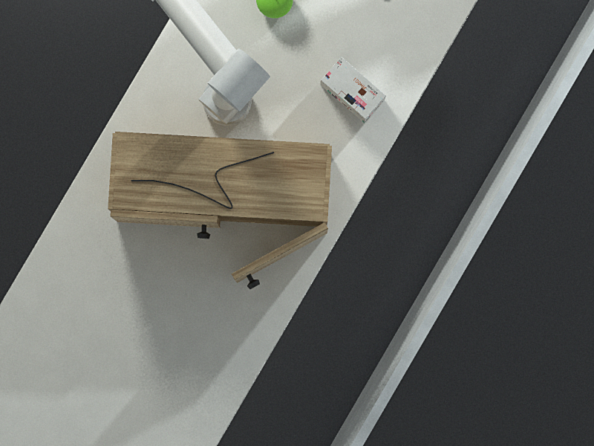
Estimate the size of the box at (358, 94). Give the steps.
Actual size ≈ 12.3 cm
Edge pixels: (330, 70), (375, 109)
Size in the image = √((375 - 330)² + (109 - 70)²) = 60 px
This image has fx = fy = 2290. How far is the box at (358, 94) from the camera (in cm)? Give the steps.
Depth = focal length × actual size / size in the image = 2290 × 12.3 / 60 = 469.4 cm
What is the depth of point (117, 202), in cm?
456.3
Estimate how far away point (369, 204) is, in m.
5.49
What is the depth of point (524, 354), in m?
5.47
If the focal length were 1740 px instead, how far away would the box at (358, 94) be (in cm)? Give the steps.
Depth = focal length × actual size / size in the image = 1740 × 12.3 / 60 = 356.7 cm
